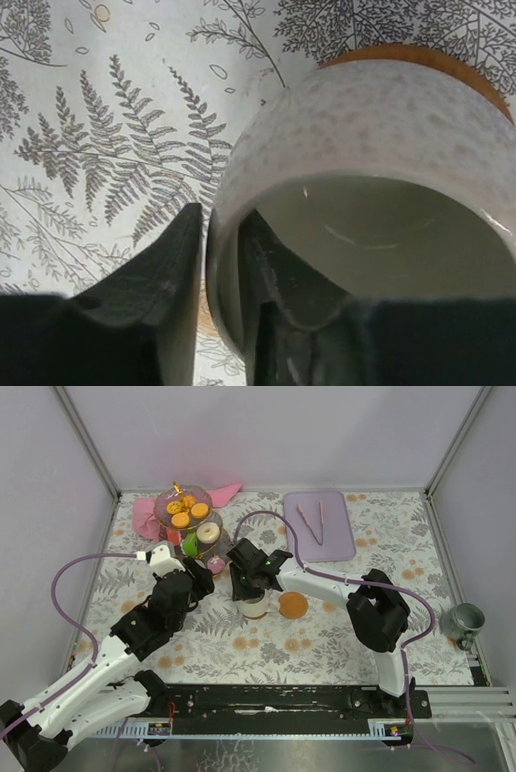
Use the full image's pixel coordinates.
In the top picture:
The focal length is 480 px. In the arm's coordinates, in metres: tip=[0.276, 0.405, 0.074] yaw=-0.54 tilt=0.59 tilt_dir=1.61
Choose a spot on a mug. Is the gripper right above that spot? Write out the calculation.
Mug: at (391, 129)
Going straight down, the gripper lands at: (275, 143)
Offset right in the image: about 0.047 m
Offset up in the image: about 0.038 m
Image right, in the arm's axes = (cos(yaw), sin(yaw)) = (cos(-0.54), sin(-0.54)) = (0.858, -0.514)
Image up, in the arm's axes = (-sin(yaw), cos(yaw)) = (0.514, 0.858)
Move = offset right * image right + offset up * image up = 0.047 * (0.858, -0.514) + 0.038 * (0.514, 0.858) = (0.060, 0.008) m
New position = tip + move = (0.276, 0.405) + (0.060, 0.008) = (0.336, 0.413) m
Length of the move = sqrt(0.060^2 + 0.008^2) = 0.061 m
Lined up (within 0.02 m)? 0.061 >= 0.02, so no
